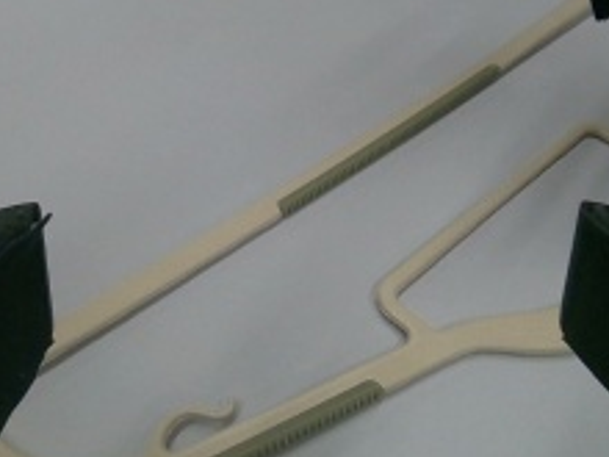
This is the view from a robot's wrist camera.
Which has the larger depth value, the surface at [211, 330] or the surface at [256, 73]?
The surface at [256, 73].
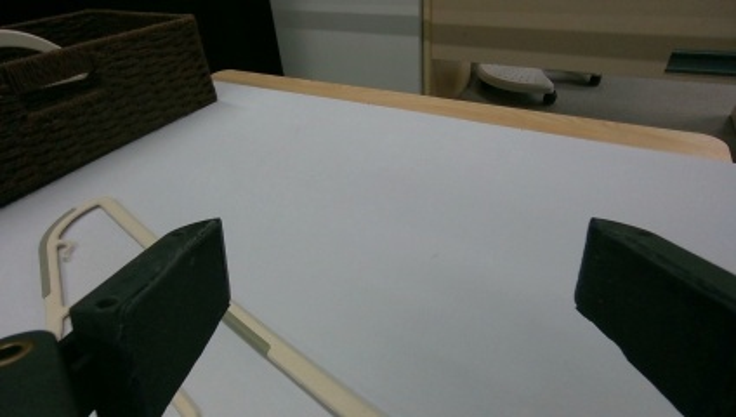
Which has the larger depth value, the surface at [318, 35] or the surface at [407, 115]?
The surface at [318, 35].
